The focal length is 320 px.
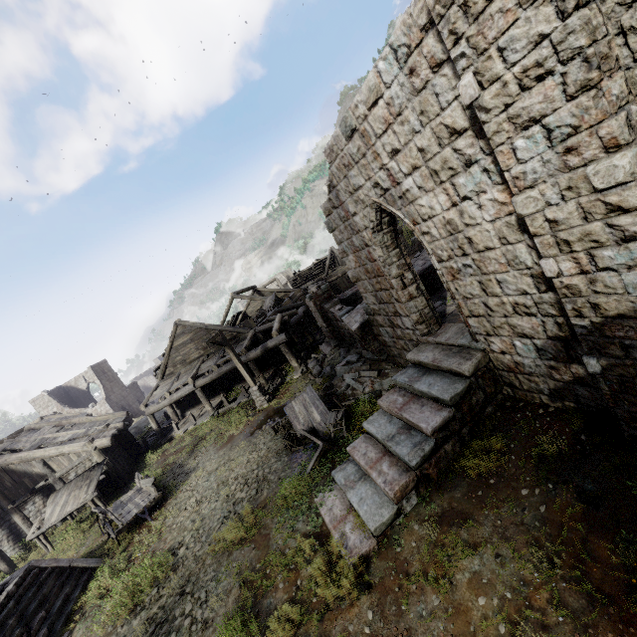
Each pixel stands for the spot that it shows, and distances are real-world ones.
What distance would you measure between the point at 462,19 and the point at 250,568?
1078 cm

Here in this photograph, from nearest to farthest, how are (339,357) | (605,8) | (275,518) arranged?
1. (605,8)
2. (275,518)
3. (339,357)

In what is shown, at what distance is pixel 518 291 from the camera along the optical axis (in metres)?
5.66

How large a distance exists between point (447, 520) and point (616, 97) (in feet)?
22.0

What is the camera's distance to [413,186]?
20.9 feet

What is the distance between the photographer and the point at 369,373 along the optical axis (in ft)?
40.8

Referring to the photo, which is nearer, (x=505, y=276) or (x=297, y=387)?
(x=505, y=276)

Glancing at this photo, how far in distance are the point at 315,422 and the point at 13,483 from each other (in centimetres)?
1804

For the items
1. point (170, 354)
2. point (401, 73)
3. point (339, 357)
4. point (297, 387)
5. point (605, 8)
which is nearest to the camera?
point (605, 8)

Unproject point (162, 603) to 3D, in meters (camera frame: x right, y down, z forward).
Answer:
(-3.99, 7.31, 8.16)

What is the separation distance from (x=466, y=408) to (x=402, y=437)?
5.25 ft

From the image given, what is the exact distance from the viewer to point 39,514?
17578 mm

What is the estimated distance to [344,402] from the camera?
12.5 metres

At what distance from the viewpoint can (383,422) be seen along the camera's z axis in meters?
8.50

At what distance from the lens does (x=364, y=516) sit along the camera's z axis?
6848 mm

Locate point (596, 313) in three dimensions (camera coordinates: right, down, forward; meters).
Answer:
(3.77, -0.07, 4.31)

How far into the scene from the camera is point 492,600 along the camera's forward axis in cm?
474

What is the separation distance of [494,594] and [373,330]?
8570 millimetres

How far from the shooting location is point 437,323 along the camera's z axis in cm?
920

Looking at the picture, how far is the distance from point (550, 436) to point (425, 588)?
353 centimetres

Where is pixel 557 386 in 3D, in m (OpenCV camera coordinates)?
(4.60, 1.31, 6.12)

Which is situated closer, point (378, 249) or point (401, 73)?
point (401, 73)

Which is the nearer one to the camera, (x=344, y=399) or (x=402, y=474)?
(x=402, y=474)
